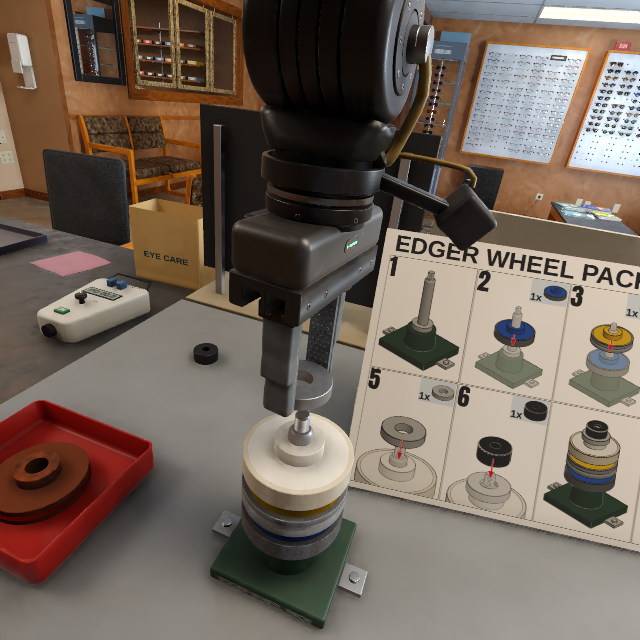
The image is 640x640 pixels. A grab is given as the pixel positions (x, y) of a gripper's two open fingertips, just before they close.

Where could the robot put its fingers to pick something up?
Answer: [[186, 357], [224, 356]]

